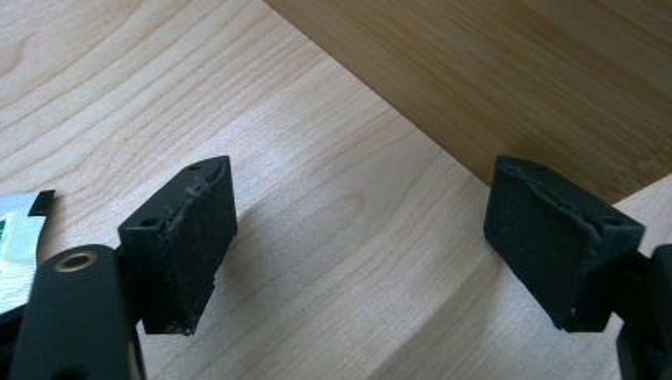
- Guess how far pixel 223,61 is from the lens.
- 5.0 in
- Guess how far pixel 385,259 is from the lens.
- 3.9 in
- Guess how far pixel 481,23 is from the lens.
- 3.0 in
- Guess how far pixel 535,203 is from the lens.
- 2.8 in
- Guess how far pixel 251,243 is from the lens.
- 3.9 in
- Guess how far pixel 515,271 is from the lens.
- 3.2 in
